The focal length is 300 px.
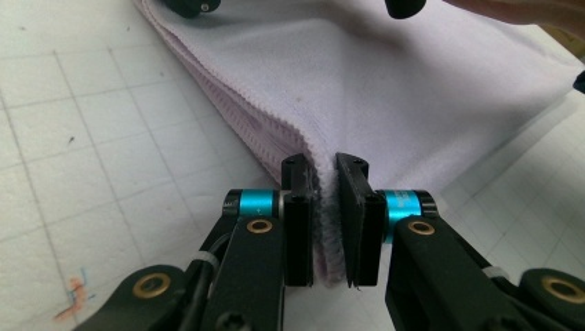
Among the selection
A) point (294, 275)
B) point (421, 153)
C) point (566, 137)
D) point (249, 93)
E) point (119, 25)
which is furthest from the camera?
point (566, 137)

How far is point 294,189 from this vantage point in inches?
3.14

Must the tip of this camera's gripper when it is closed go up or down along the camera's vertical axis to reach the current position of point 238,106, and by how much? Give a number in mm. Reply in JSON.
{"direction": "up", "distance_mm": 30}

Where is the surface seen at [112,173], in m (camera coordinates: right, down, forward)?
(-0.063, 0.003, 0.105)

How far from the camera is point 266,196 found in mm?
81

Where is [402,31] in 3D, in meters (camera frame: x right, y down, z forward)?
(0.086, -0.106, 0.235)

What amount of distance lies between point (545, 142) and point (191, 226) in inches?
10.71

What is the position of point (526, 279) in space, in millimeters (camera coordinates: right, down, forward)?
(44, 22, 56)

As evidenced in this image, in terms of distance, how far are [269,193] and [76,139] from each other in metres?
0.077

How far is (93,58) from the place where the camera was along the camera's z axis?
127mm

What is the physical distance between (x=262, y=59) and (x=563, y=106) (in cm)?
31.0

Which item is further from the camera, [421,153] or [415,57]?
[415,57]

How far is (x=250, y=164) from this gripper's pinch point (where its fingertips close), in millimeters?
27

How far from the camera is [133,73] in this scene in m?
0.130

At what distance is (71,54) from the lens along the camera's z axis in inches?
4.87

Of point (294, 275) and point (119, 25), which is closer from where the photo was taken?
point (294, 275)

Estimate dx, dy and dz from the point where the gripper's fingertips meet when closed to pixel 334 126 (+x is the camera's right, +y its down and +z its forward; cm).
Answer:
(1.0, -2.6, 2.6)

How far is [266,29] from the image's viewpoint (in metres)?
0.166

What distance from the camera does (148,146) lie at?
0.114 metres

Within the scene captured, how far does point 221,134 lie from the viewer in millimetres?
126

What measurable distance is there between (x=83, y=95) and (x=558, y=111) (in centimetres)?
36.8

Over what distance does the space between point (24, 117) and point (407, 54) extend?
0.223 m

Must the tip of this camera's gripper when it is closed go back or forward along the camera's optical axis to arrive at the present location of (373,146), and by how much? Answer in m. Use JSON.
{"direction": "forward", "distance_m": 0.040}

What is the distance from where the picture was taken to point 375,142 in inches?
6.18

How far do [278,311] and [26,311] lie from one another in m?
0.076

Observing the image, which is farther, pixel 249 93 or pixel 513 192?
pixel 513 192

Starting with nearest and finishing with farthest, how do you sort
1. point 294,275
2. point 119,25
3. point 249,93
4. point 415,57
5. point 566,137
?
point 294,275 < point 249,93 < point 119,25 < point 415,57 < point 566,137
